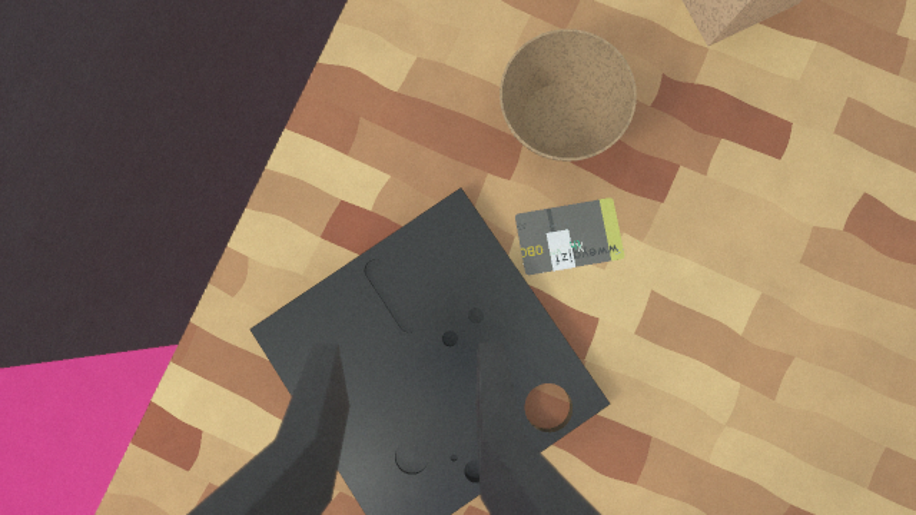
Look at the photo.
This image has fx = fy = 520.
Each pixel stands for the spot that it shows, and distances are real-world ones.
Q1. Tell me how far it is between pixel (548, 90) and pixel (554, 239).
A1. 13 centimeters.

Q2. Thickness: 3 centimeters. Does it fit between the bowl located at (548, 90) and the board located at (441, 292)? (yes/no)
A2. Yes.

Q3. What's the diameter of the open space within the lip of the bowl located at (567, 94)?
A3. 10 centimeters.

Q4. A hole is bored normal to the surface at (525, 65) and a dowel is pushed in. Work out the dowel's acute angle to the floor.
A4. 23 deg.

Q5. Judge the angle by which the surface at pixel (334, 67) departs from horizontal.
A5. 0 deg.

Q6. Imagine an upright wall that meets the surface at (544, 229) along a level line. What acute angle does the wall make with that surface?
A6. 90 deg.

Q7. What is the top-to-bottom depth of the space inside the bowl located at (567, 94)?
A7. 5 centimeters.

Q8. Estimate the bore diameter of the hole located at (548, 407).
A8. 4 centimeters.

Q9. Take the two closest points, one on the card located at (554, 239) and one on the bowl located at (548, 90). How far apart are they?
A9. 4 centimeters.

